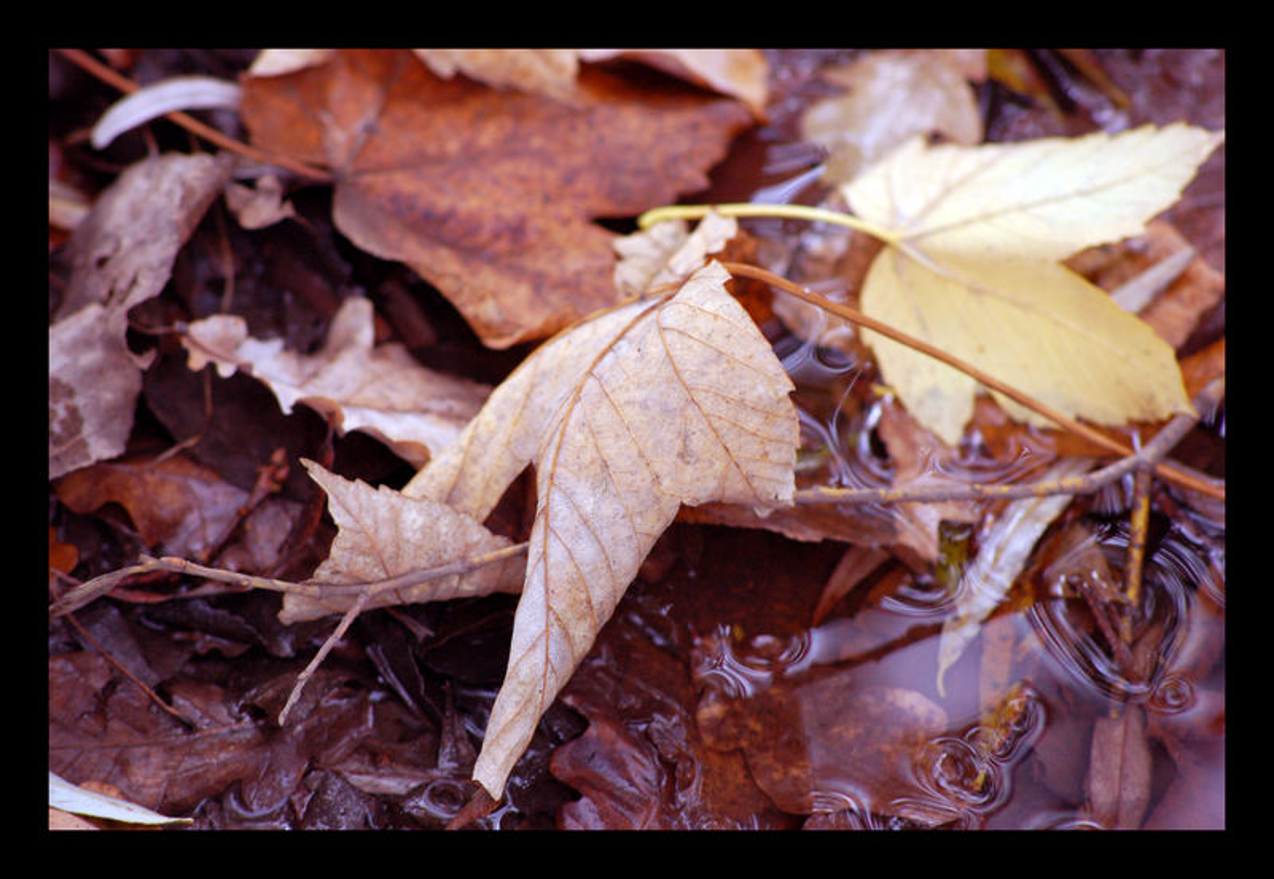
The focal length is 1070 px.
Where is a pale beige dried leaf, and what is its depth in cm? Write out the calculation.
Pixel: (615, 468)
Edge pixels: (476, 779), (725, 273)
Apparent size = sqrt((725 - 476)**2 + (779 - 273)**2) = 564 px
Physical size ~ 7.3 cm
Distance from the camera = focal length * physical size / apparent size = 1070 * 7.3 / 564 = 13.8 cm
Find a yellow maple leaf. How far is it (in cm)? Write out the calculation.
Pixel: (1018, 274)
Edge pixels: (868, 312), (1222, 137)
Apparent size = sqrt((1222 - 868)**2 + (312 - 137)**2) = 395 px
Physical size ~ 6.5 cm
Distance from the camera = focal length * physical size / apparent size = 1070 * 6.5 / 395 = 17.6 cm
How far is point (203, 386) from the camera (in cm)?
17.3
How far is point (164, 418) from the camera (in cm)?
17.0
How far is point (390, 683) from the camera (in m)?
0.157
